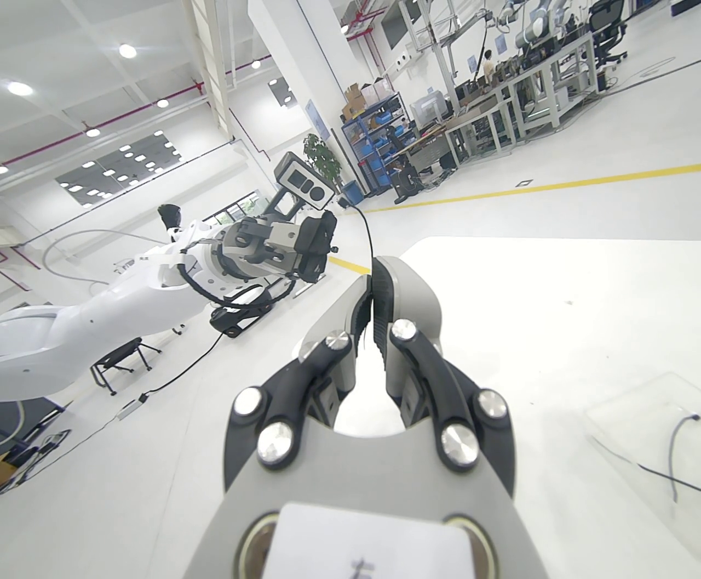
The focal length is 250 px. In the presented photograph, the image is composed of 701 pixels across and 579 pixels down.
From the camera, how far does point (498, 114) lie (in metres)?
3.44

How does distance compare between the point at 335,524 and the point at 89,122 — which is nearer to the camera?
the point at 335,524

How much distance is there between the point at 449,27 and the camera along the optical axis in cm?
360.8

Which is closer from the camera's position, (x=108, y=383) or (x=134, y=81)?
(x=108, y=383)

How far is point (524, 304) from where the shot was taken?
428 mm

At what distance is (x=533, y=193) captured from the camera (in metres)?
2.16

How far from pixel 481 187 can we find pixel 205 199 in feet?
21.13

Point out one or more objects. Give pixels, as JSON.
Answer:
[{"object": "thin black zip tie", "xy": [369, 235]}]

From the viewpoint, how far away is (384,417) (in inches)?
15.11

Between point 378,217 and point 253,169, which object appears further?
point 253,169

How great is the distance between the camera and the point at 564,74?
331.0 cm

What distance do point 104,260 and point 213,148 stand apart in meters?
3.55

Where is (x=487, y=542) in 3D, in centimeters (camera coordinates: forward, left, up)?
(4.7, -2.2, -5.2)

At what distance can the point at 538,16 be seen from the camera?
2.72m

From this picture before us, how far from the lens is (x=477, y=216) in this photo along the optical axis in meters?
2.36

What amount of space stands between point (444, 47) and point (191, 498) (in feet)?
18.48

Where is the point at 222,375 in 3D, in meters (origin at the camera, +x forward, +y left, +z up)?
(2.224, 1.365, -0.958)

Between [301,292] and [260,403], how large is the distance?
2953 mm
